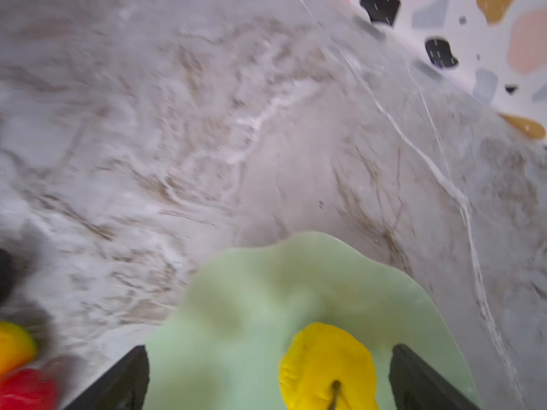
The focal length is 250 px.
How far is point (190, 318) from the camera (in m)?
0.160
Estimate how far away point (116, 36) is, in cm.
28.1
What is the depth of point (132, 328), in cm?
20.9
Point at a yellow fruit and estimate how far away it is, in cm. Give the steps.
Position in the image: (329, 376)
Edge pixels: (279, 381), (376, 381)
Apparent span = 376 - 279 = 97 px
Actual span ≈ 6.3 cm
Distance = focal length * actual span / apparent span = 250 * 6.3 / 97 = 16.2 cm
